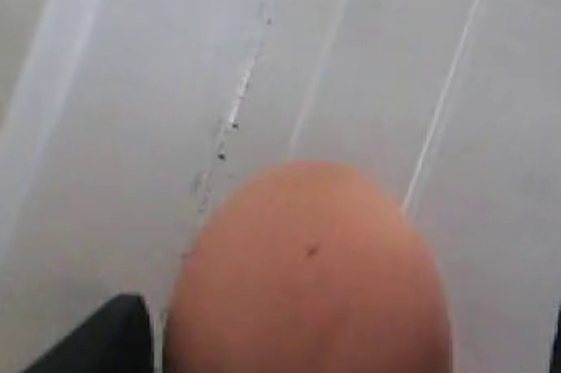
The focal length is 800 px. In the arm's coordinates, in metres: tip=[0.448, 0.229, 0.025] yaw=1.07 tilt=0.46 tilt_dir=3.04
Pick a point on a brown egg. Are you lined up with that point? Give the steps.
Brown egg: pixel (308, 372)
Where the gripper would land: (350, 349)
Offset right in the image ≈ -0.002 m
Offset up in the image ≈ 0.000 m
Image right, in the arm's axes = (cos(yaw), sin(yaw)) = (cos(1.07), sin(1.07)) = (0.480, 0.877)
Image up, in the arm's axes = (-sin(yaw), cos(yaw)) = (-0.877, 0.480)
Move = offset right × image right + offset up × image up = -0.002 × (0.480, 0.877) + 0.000 × (-0.877, 0.480) = (-0.001, -0.002) m
Target = tip + move = (0.448, 0.229) + (-0.001, -0.002) = (0.447, 0.227) m
Distance to move = √((-0.001)² + (-0.002)²) = 0.002 m
Lined up (within 0.02 m)? 0.002 < 0.02, so yes
